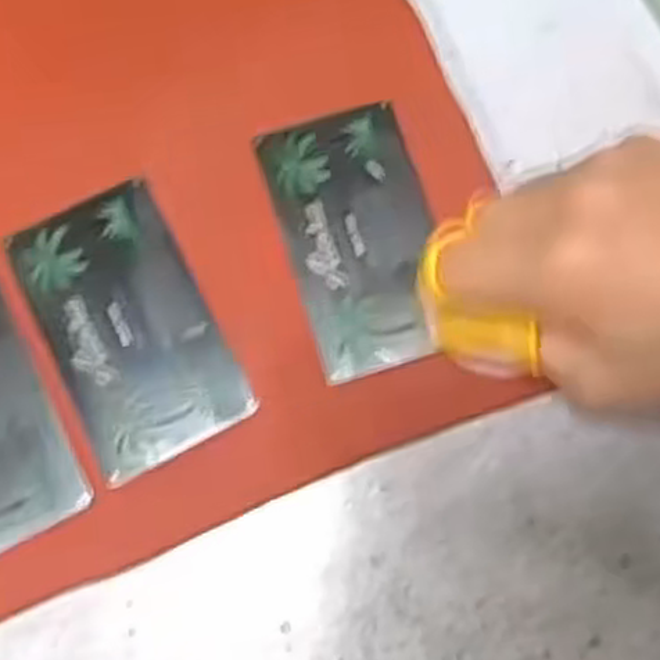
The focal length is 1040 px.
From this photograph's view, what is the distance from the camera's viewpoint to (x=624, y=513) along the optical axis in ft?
1.073

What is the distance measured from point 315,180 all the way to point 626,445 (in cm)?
13.0

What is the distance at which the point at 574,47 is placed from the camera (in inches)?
14.32

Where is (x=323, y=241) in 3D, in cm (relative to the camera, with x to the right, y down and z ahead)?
(-0.2, -2.9, 33.5)

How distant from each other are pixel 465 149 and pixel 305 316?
7.9 cm

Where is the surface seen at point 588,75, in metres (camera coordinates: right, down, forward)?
(0.093, -0.091, 0.361)

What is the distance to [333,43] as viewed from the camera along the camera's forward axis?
355 mm

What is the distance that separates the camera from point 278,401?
0.326 meters

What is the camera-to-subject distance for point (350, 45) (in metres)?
0.355

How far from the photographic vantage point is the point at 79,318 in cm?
33.1

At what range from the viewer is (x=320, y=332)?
32.9 centimetres

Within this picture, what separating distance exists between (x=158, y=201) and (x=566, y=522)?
16.3 cm

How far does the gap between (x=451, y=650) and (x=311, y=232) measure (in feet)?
0.435

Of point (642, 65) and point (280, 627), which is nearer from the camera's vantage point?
point (280, 627)

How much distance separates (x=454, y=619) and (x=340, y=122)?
16.0 centimetres

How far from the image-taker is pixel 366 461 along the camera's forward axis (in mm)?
327

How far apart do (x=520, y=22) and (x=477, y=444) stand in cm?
15.3

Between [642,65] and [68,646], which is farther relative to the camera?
[642,65]

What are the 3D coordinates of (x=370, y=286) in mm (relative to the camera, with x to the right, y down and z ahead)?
(13, -15, 332)

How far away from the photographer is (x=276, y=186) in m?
0.340
